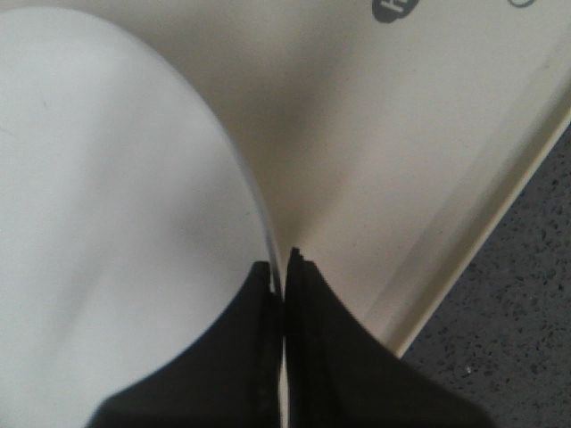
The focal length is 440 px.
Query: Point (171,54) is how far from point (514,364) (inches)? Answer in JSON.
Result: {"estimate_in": 8}
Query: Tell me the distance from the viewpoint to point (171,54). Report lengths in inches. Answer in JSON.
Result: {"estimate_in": 8}
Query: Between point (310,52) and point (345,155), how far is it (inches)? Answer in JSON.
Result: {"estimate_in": 2}
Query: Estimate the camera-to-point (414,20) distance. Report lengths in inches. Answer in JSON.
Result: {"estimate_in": 7}
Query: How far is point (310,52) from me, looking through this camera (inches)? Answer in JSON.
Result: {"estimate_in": 7}
